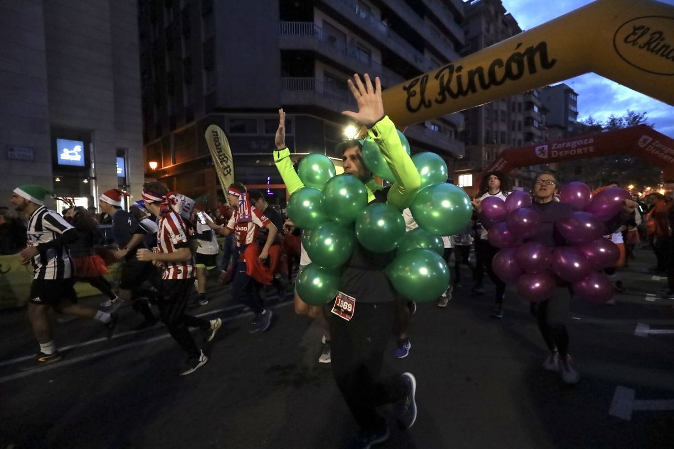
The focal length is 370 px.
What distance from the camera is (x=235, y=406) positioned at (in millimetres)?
2967

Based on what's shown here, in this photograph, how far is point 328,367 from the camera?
12.0ft

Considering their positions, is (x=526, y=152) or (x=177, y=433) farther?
(x=526, y=152)

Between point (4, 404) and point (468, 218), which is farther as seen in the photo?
point (4, 404)

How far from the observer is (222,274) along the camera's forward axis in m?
7.93

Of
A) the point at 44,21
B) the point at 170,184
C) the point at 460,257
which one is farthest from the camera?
the point at 170,184

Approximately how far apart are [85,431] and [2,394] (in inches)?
49.1

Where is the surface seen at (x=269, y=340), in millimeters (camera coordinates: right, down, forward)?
(-816, 1405, 4410)

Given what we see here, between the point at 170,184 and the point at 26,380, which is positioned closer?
the point at 26,380

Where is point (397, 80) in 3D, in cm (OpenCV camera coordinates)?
(435, -1038, 2638)

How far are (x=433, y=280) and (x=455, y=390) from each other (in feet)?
5.07

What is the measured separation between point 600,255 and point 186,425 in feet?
12.0

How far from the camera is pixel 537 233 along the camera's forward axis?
338 centimetres

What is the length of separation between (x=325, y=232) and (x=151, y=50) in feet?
95.6

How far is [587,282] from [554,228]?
0.55 m

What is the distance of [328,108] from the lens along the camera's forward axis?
1955 cm

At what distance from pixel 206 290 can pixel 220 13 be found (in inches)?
652

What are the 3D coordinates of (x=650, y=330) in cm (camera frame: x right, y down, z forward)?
(390, 132, 455)

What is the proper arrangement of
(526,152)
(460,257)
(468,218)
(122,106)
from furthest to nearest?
(122,106) > (526,152) > (460,257) > (468,218)

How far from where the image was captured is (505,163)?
11.9 m

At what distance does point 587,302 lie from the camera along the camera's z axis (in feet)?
19.4

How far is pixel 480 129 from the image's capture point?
45656mm

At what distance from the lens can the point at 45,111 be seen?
13.0 m
